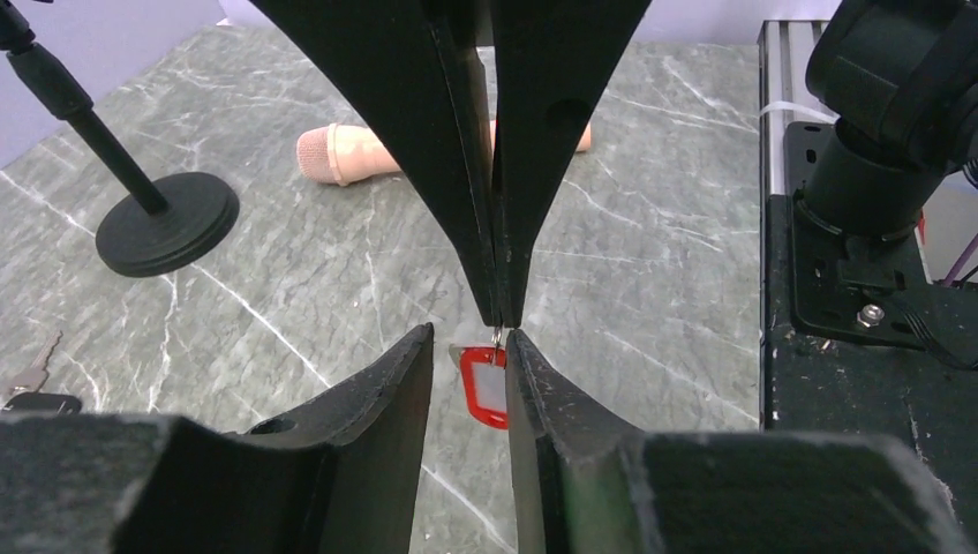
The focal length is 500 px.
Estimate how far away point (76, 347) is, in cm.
34.2
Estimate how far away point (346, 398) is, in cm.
8.9
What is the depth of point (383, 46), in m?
0.072
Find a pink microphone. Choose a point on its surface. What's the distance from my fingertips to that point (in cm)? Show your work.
Where the fingertips would meet: at (467, 338), depth: about 14.9 cm
Pink microphone: at (346, 150), depth: about 38.8 cm
Ahead = object depth - fingertip depth = 38.8 - 14.9 = 23.9 cm
Right of the fingertips: about -10.4 cm
Down from the fingertips: about -11.8 cm
Straight-line distance = sqrt(ahead^2 + right^2 + down^2) = sqrt(23.9^2 + (-10.4)^2 + (-11.8)^2) = 28.6 cm
